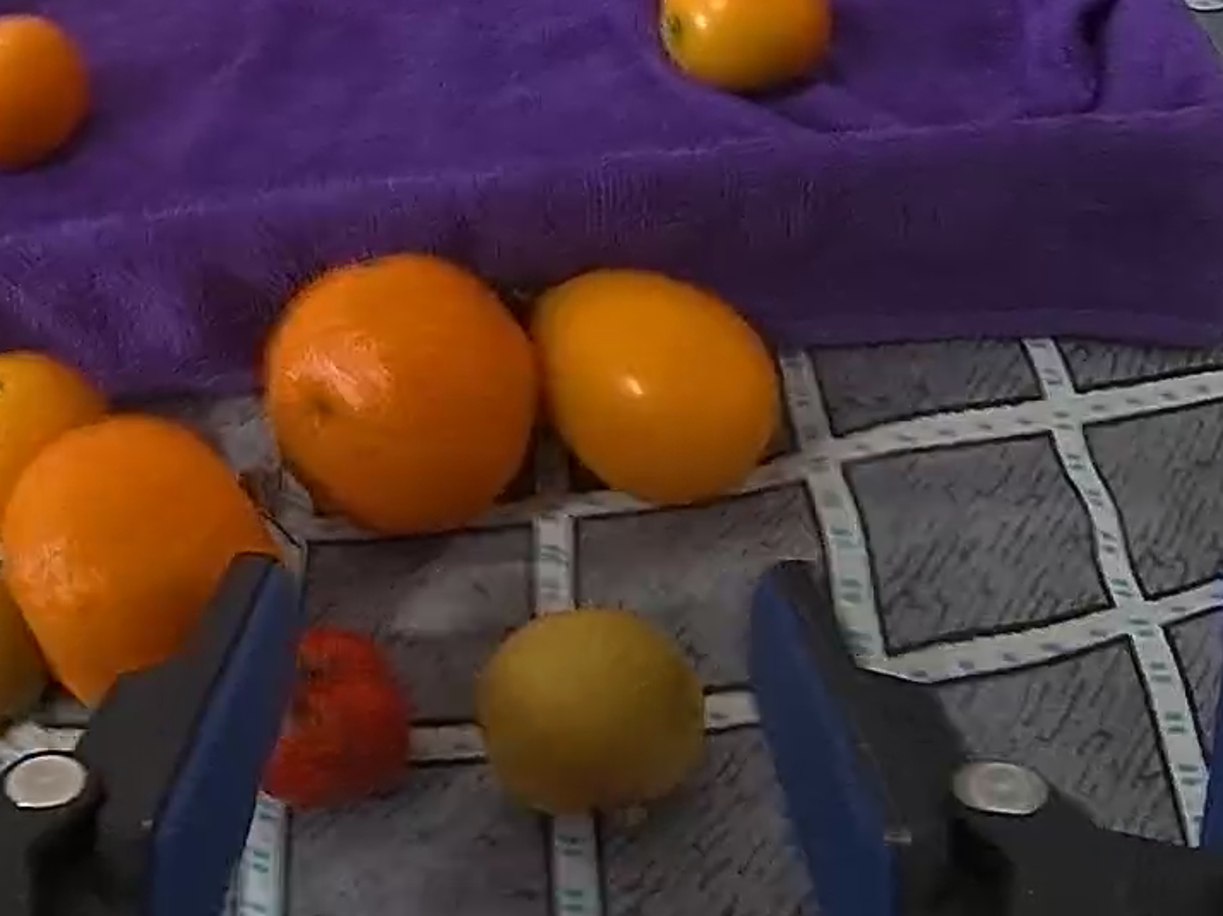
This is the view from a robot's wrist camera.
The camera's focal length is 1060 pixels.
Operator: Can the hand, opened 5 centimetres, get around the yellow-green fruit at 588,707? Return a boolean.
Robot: true
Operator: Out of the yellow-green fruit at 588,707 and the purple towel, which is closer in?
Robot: the yellow-green fruit
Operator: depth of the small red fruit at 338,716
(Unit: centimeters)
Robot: 12.3 centimetres
